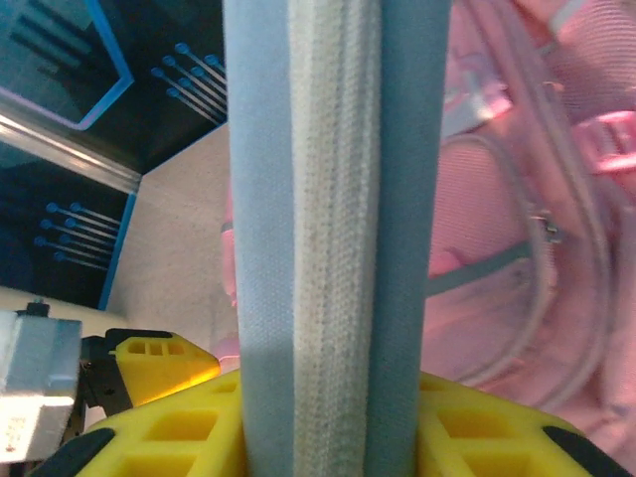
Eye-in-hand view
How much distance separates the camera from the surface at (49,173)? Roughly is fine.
78 centimeters

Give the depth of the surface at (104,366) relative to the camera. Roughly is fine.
22 centimeters

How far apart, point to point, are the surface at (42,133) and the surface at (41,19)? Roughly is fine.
29 centimeters

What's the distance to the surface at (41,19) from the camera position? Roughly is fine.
54 centimeters

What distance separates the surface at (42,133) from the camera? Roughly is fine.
77 centimeters

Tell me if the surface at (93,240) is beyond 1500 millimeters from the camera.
No

